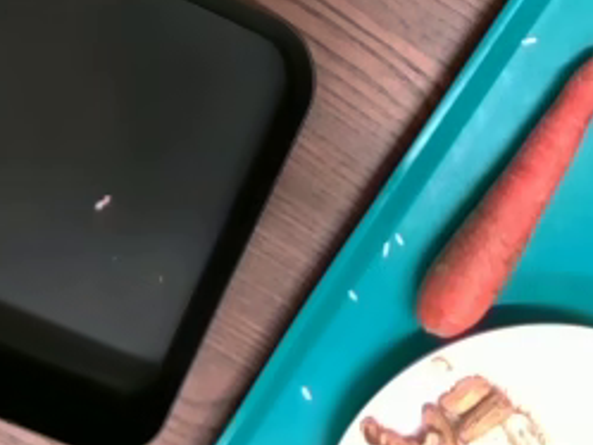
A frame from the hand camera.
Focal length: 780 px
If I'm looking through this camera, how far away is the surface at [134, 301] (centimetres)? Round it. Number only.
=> 33
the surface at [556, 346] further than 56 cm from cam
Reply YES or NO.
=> NO.
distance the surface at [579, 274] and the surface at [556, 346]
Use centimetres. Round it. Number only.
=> 3
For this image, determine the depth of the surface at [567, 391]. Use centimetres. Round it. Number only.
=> 33
